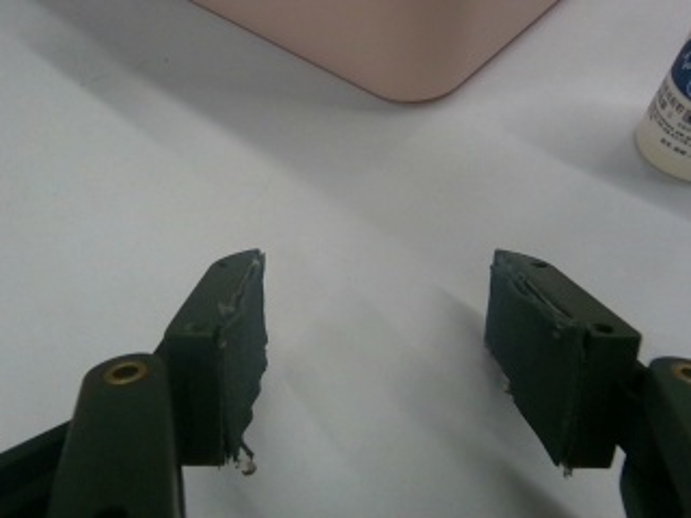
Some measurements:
the spot at <331, 165> observed depth: 14.9 centimetres
d(the spot at <579, 234>, the spot at <85, 104>): 18.0 centimetres
the spot at <85, 104> vs the spot at <579, 234> depth delta: 5.3 centimetres
spatial distance the spot at <193, 154> to the spot at <376, 363>: 9.6 centimetres
the spot at <193, 154> camera range: 15.8 centimetres
depth gap the spot at <59, 89> vs the spot at <65, 242>: 4.4 centimetres
depth to the spot at <376, 363>: 11.3 centimetres
